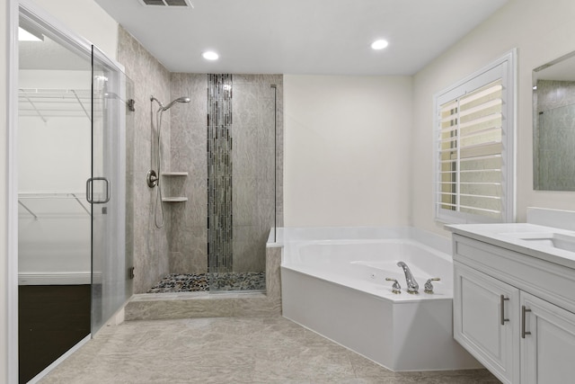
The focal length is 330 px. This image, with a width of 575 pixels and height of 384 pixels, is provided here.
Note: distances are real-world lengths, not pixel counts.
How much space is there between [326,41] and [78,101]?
2.85 m

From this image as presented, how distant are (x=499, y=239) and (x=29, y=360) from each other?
2808 millimetres

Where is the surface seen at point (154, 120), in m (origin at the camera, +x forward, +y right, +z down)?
(3.28, -1.32, -0.71)

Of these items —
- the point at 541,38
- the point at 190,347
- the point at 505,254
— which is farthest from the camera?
the point at 190,347

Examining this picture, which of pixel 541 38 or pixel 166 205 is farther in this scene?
pixel 166 205

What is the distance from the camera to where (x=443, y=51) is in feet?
9.91

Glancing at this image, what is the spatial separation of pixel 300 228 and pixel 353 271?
2.40ft

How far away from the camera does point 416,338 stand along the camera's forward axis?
207 cm

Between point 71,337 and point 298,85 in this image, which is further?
point 298,85

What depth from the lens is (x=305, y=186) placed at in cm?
370

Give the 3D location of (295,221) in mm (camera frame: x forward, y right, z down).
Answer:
(3701, 85, 332)

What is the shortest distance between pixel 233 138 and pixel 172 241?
1.53m

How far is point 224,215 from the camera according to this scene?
2895 millimetres

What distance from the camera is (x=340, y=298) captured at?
241 cm

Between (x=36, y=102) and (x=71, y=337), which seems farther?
(x=36, y=102)

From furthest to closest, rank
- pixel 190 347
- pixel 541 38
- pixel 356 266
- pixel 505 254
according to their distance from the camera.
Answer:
pixel 356 266 > pixel 190 347 > pixel 541 38 > pixel 505 254

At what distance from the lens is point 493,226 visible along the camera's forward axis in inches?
75.5

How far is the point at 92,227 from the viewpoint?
7.39ft

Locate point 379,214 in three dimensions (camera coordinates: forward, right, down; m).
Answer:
(3.75, 1.04, 0.25)

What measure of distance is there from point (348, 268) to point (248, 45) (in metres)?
2.34

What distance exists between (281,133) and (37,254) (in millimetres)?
3045

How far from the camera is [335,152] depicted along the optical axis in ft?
12.2

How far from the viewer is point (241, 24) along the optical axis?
8.32ft
